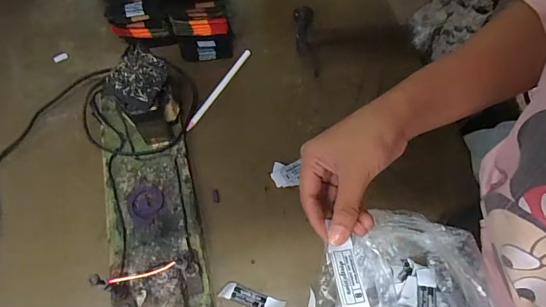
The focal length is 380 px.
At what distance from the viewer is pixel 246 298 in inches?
17.39

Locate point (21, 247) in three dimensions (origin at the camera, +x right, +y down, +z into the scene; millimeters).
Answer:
(-323, 121, 483)

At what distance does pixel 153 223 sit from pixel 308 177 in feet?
0.777

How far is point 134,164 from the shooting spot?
502 millimetres

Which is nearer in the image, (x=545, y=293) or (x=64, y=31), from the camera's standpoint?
(x=545, y=293)

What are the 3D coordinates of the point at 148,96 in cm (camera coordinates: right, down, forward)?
(-14.6, -6.8, 44.3)

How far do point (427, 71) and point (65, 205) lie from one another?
48.3cm

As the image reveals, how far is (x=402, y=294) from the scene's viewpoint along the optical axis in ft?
1.345

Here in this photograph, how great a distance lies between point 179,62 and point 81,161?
225 millimetres

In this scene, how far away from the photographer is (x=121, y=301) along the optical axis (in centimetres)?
42.2

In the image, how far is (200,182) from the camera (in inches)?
19.90

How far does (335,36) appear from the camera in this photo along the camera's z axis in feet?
1.971

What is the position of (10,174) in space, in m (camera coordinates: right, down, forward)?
(-0.354, 0.029, 0.508)

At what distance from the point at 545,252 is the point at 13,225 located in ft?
1.880

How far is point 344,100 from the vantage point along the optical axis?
0.569m

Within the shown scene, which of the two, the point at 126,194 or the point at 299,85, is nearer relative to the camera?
the point at 126,194

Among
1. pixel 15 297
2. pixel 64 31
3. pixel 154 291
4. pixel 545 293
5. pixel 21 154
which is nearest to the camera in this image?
pixel 545 293

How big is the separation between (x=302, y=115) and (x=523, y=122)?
0.337 meters

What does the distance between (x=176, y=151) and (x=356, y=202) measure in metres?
0.292

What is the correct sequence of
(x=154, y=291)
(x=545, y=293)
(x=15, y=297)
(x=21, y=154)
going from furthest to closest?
(x=21, y=154) > (x=15, y=297) > (x=154, y=291) > (x=545, y=293)

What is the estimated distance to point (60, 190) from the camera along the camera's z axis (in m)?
0.521

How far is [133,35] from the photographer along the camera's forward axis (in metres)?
0.587

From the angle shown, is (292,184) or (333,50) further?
(333,50)
